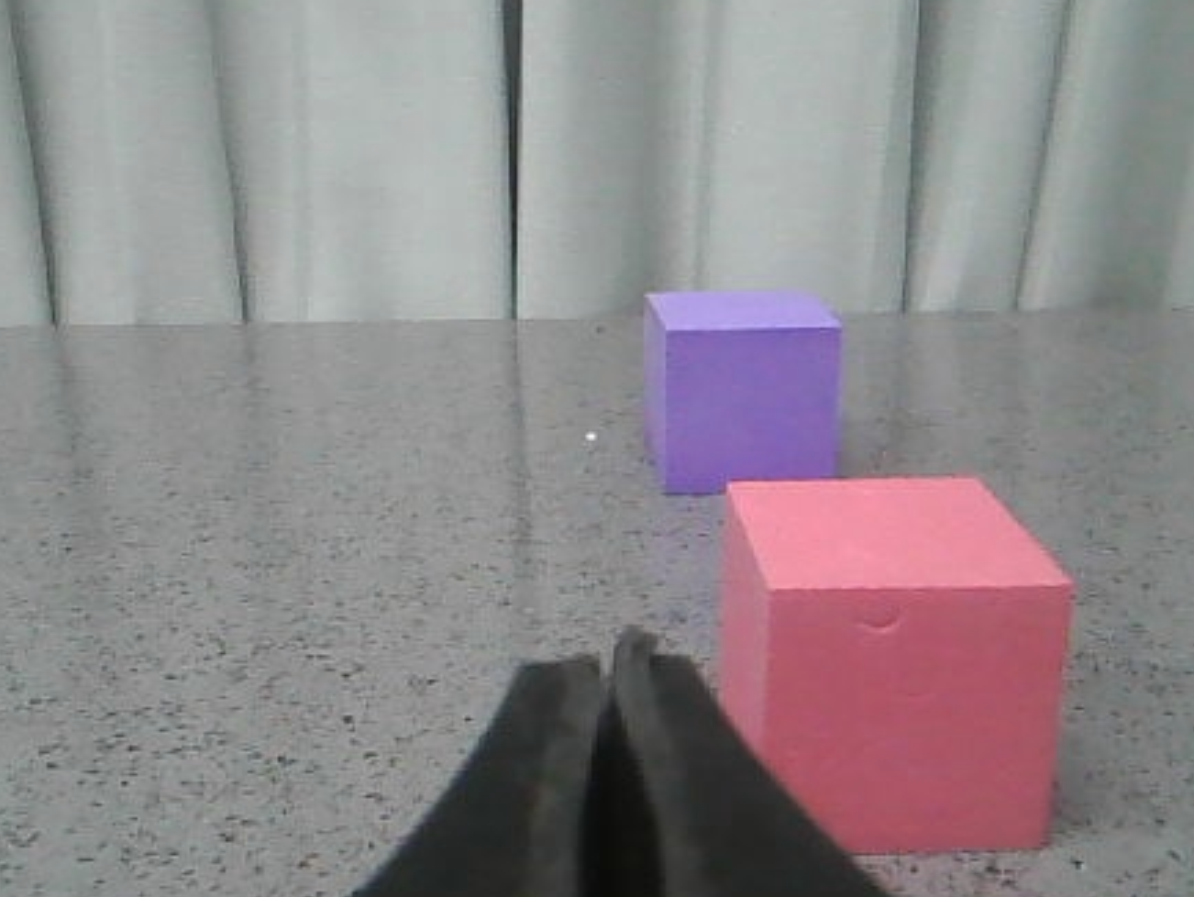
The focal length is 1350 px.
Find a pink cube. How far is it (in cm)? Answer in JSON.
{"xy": [895, 661], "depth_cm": 26.3}
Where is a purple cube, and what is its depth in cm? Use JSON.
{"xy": [744, 392], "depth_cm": 46.5}
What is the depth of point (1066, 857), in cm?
27.5
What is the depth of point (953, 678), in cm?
26.4
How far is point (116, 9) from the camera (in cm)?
65.9
